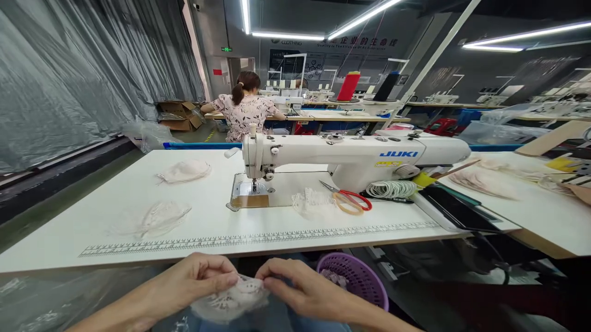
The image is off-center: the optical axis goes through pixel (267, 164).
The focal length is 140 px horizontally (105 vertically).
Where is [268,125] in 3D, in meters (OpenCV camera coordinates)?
(0.009, -0.624, 1.738)

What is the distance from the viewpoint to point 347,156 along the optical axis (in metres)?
0.34

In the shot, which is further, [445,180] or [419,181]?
[445,180]

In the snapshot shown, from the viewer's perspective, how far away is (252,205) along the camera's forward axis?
384 mm

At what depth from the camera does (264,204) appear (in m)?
0.39

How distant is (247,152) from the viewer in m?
0.30

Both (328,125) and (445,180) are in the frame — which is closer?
(445,180)

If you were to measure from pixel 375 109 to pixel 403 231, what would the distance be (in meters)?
1.94

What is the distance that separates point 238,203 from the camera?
1.267 ft

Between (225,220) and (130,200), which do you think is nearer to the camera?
(225,220)

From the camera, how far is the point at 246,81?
3.353ft

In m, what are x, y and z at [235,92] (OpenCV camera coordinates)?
(-0.223, -0.662, 1.000)

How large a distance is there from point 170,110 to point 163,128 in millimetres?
966

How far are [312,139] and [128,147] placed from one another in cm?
260.0

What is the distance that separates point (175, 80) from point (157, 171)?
3.67 meters

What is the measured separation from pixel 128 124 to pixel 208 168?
2210 mm

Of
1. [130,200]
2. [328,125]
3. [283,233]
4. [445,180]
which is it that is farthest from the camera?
[328,125]

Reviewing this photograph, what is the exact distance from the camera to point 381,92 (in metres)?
0.51

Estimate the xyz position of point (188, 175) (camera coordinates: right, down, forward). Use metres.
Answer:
(-0.258, 0.051, 0.472)

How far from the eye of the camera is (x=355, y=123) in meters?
1.83

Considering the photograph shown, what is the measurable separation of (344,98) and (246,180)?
519 millimetres

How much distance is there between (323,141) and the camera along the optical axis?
1.037ft

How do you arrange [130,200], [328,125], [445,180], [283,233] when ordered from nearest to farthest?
[283,233]
[130,200]
[445,180]
[328,125]
